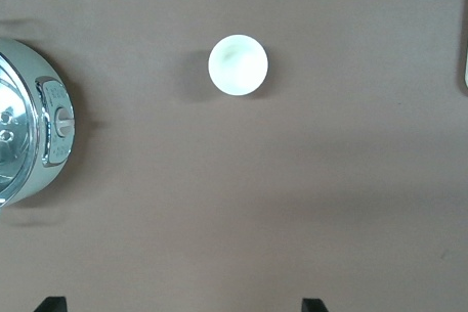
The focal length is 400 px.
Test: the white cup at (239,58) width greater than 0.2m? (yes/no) No.
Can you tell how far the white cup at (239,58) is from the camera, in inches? 20.9in.
